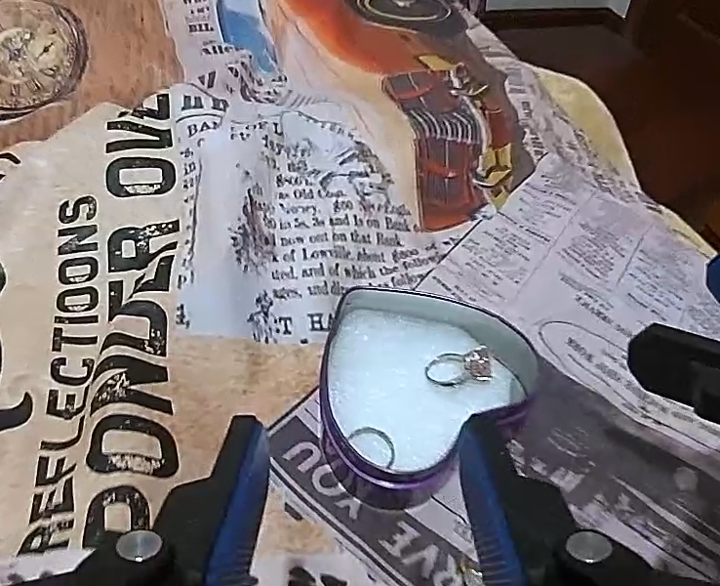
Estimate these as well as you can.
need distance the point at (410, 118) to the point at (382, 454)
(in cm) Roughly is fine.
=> 28 centimeters.
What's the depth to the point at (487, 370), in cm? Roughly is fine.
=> 27 centimeters.
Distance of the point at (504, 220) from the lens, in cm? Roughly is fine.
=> 37 centimeters.
